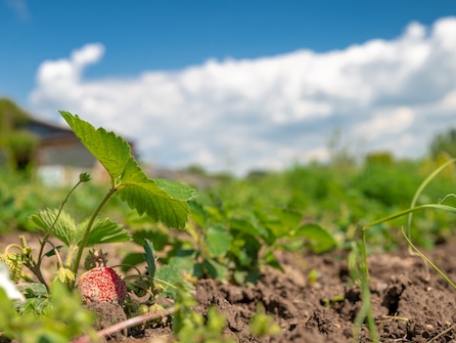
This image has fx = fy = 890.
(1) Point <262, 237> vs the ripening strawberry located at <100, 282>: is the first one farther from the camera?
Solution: yes
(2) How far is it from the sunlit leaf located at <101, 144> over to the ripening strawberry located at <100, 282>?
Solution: about 79 mm
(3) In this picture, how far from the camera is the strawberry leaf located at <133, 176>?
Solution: about 490 mm
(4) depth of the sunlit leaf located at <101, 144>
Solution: about 480 mm
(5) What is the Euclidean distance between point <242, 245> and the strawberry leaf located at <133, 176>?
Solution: about 231 mm
